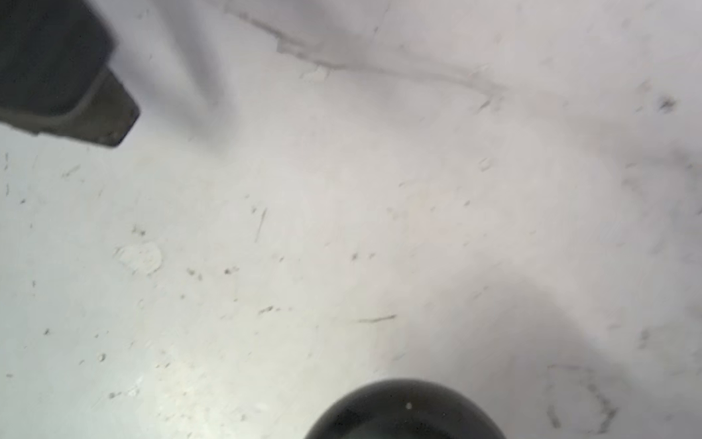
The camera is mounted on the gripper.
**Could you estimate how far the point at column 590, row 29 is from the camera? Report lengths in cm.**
16.9

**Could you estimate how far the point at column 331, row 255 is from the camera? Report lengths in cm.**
16.5

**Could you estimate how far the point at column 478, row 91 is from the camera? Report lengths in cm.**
17.0

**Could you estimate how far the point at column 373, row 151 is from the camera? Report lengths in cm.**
17.2

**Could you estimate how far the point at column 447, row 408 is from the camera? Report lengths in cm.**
8.6

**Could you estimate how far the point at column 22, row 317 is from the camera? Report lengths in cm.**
18.0

